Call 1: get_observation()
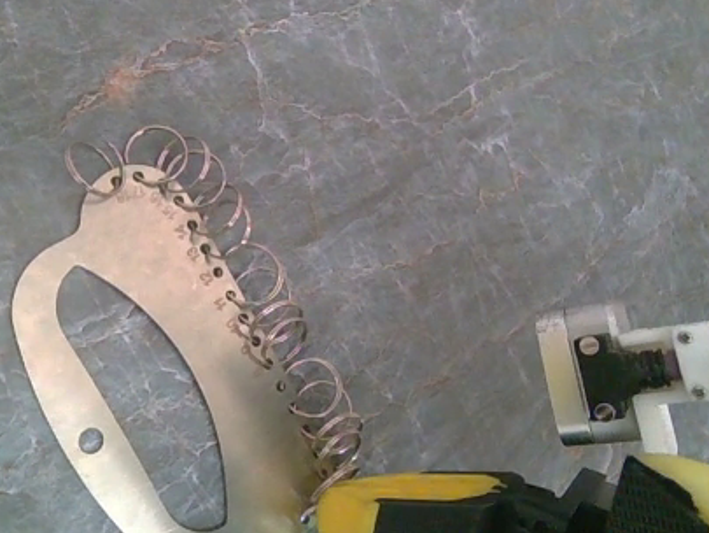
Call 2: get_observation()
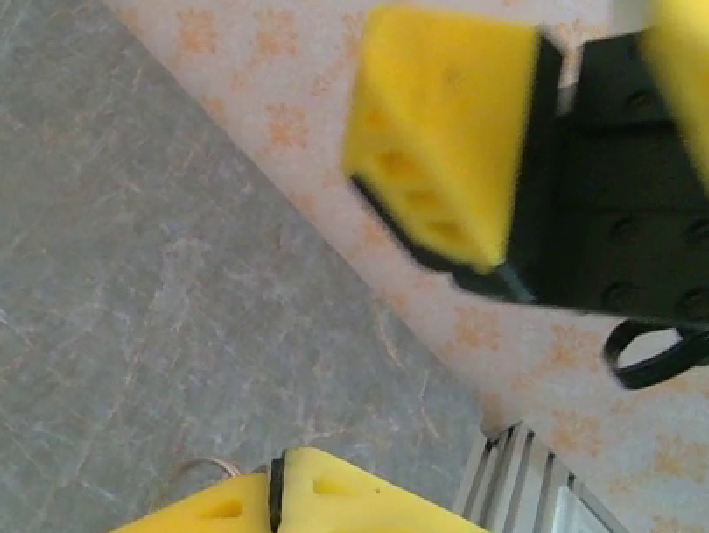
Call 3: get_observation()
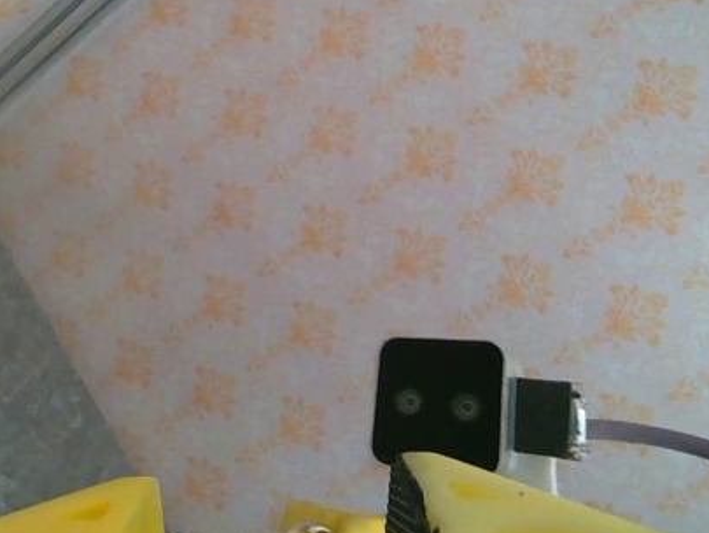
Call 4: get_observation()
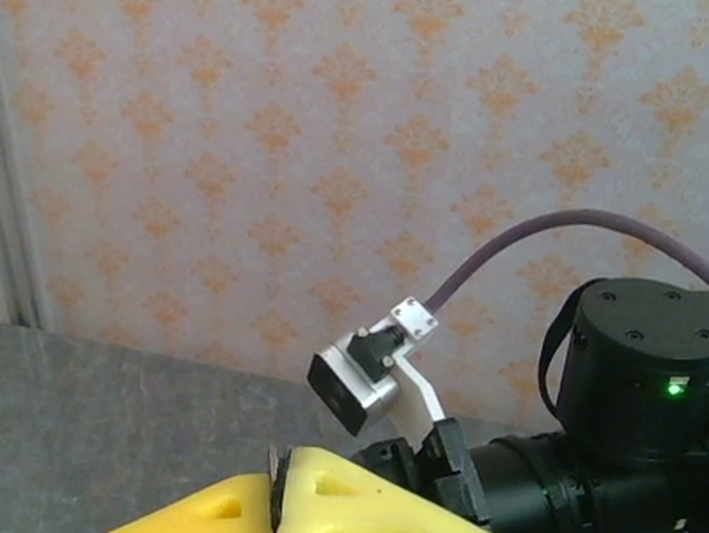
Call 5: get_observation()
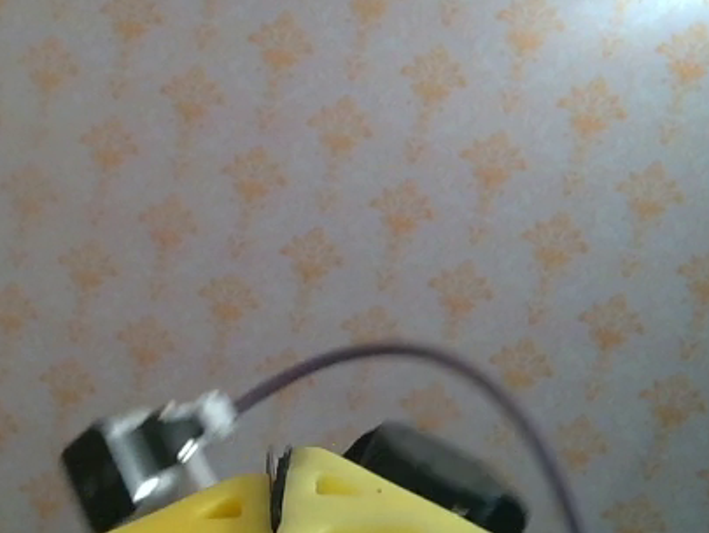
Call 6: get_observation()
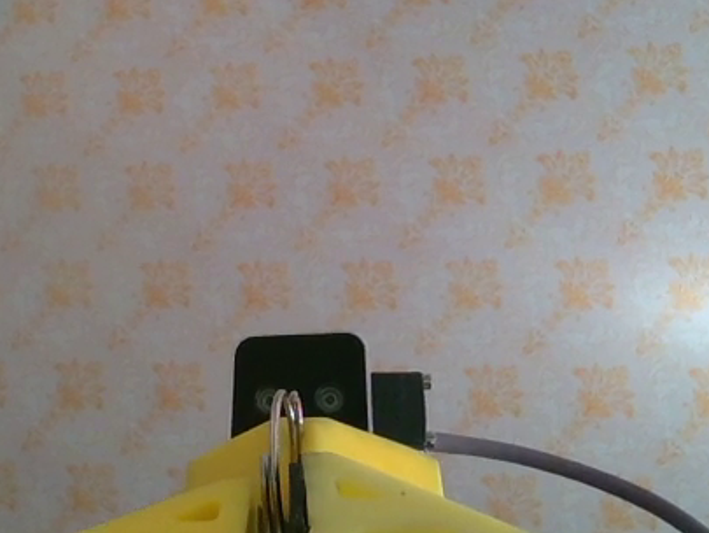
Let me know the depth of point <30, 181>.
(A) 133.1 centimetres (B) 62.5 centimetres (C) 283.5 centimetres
B

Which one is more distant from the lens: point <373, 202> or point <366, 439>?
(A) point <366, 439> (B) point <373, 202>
B

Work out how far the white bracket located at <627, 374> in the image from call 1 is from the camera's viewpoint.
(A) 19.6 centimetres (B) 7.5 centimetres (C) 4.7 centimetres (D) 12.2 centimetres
A

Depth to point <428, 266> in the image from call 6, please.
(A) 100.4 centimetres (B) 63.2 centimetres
B

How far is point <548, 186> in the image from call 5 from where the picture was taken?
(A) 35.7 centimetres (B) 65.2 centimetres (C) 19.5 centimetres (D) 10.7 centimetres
B

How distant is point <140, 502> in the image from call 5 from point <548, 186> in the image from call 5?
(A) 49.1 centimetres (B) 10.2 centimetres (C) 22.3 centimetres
A

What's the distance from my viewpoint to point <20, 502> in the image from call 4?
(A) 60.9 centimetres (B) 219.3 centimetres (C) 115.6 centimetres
A

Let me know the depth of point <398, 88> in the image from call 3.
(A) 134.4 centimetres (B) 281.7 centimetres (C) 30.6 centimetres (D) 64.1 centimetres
D

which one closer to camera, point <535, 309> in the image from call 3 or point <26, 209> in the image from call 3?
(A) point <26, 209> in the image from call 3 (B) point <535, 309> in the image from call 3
B

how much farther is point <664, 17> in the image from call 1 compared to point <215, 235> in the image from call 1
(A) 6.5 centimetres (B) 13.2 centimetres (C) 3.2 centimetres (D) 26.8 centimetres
D

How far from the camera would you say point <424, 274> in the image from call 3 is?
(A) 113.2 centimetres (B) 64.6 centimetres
B

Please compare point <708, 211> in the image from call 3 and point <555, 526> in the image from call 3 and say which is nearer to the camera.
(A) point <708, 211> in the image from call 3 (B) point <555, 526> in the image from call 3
B

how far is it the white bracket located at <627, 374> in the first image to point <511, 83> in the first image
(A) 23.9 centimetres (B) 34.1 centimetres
A

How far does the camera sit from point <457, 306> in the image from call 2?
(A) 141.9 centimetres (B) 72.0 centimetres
B

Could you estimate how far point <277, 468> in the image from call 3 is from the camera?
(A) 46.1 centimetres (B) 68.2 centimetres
B

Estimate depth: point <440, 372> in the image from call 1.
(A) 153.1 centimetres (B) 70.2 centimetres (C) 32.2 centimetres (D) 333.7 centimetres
C

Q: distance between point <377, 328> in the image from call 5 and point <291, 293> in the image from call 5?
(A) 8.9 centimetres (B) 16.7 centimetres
A

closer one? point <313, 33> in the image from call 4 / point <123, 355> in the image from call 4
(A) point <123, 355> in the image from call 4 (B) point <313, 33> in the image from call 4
B

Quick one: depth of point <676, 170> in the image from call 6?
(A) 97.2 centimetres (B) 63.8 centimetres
B

